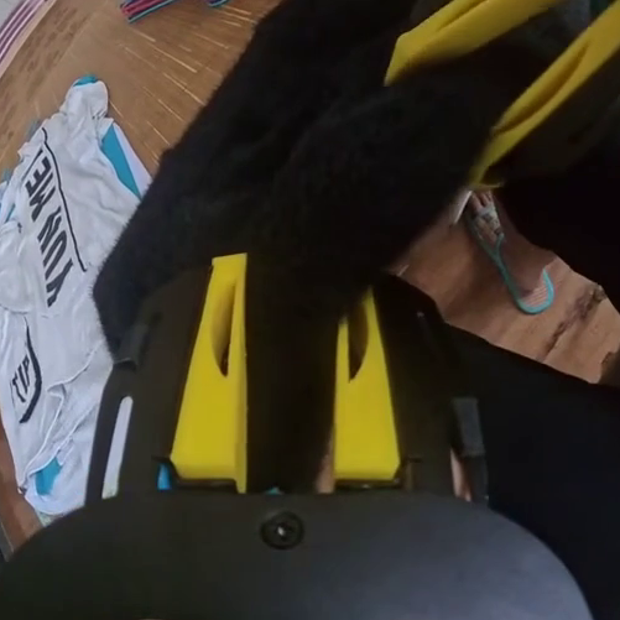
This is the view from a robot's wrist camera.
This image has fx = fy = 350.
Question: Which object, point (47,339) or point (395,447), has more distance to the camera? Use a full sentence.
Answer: Of point (47,339) and point (395,447), the more remote from the camera is point (47,339).

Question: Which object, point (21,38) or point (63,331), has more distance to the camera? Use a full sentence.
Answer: Of point (21,38) and point (63,331), the more remote from the camera is point (21,38).

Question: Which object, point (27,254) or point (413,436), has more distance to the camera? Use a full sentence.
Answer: Of point (27,254) and point (413,436), the more remote from the camera is point (27,254).

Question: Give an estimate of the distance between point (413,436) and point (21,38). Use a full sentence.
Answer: In the real scene, point (413,436) and point (21,38) are separated by 211 centimeters, point to point.

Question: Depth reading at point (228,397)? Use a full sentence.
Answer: Measured from the camera, point (228,397) is 8 centimeters away.

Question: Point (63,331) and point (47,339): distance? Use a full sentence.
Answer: Measured in 3D, the distance from point (63,331) to point (47,339) is 3 centimeters.

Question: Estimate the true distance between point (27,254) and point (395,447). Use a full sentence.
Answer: The distance separating point (27,254) and point (395,447) is roughly 71 centimeters.

